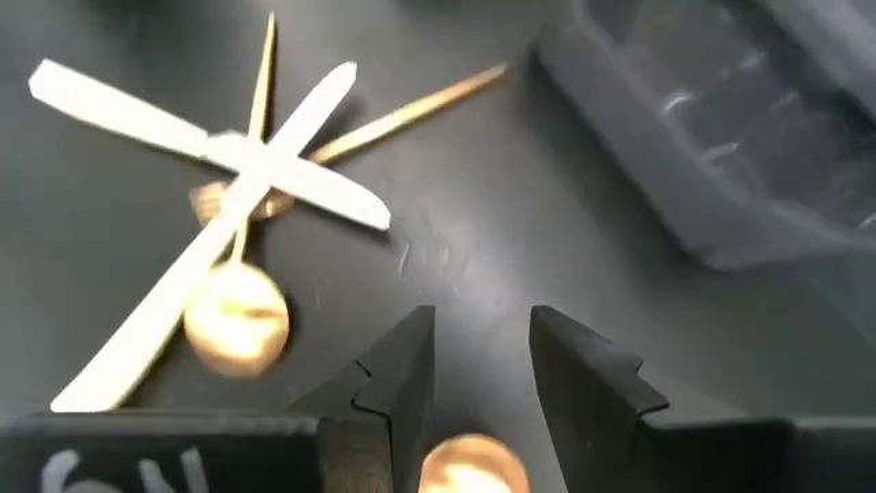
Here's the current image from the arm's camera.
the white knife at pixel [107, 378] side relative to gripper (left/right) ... left
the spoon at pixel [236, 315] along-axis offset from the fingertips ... 91 mm
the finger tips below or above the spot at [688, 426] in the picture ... above
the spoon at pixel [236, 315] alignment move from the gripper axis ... left: 113 mm, down: 49 mm
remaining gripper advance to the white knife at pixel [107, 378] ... 70 mm
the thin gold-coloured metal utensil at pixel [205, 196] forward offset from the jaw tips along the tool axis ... 137 mm
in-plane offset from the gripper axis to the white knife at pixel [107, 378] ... left: 166 mm, down: 70 mm
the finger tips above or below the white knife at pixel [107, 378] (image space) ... above
